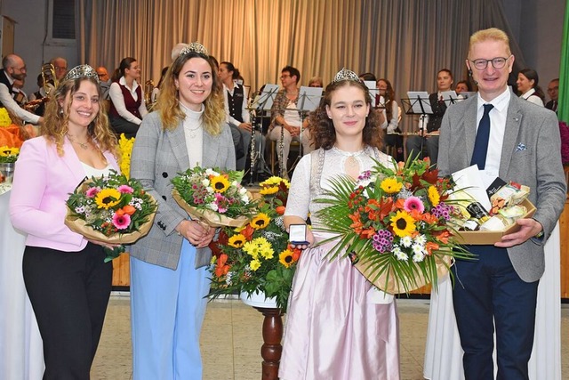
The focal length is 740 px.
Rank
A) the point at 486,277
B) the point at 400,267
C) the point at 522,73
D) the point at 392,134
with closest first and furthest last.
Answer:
the point at 400,267
the point at 486,277
the point at 522,73
the point at 392,134

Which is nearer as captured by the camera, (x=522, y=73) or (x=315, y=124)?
(x=315, y=124)

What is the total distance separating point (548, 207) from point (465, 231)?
0.48m

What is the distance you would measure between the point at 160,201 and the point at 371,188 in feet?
3.24

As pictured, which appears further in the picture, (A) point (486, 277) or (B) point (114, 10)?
(B) point (114, 10)

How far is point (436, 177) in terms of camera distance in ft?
9.05

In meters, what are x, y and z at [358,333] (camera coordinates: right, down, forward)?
(0.30, 0.57, 2.96)

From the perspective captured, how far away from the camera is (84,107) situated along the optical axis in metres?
3.17

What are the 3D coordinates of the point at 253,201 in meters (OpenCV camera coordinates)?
(-0.14, 0.05, 3.31)

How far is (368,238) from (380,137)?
27.2 inches

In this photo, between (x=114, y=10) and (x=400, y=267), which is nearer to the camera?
(x=400, y=267)

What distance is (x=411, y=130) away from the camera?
14.4m

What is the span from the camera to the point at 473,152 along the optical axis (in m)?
3.26

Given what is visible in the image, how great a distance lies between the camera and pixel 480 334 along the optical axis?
3.23 m

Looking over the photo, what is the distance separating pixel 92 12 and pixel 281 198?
10.9m

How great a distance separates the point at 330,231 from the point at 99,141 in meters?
1.18

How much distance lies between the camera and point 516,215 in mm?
2854

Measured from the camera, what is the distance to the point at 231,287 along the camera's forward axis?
3592 mm

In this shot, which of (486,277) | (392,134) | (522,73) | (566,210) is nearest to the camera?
(486,277)

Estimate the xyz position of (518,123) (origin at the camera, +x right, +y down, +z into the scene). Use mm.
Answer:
(994, -283, 3152)

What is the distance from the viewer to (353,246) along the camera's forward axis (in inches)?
106

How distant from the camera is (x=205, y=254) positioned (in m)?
3.41

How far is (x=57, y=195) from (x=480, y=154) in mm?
1801
